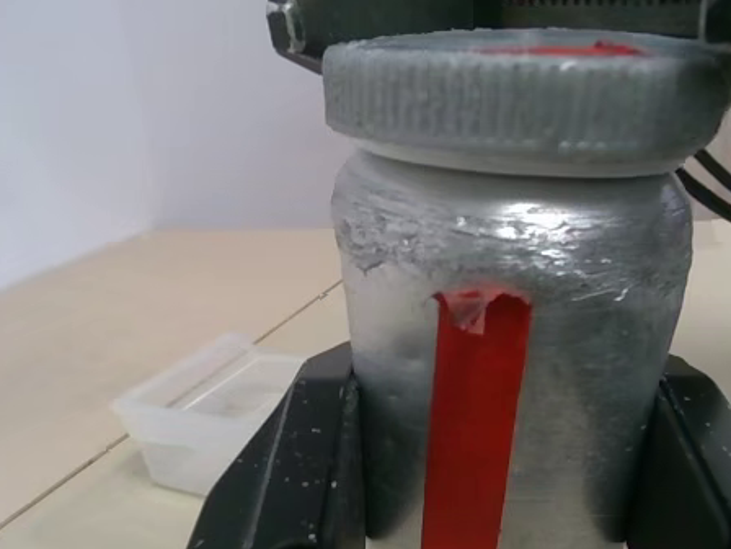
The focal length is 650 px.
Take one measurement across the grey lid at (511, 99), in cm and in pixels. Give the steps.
Real size ≈ 4.0 cm
Edge pixels: (326, 94), (727, 105)
Size in the image = √((727 - 326)² + (105 - 94)²) = 401 px
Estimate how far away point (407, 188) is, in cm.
6.5
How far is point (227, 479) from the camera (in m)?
0.067
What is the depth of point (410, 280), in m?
0.066
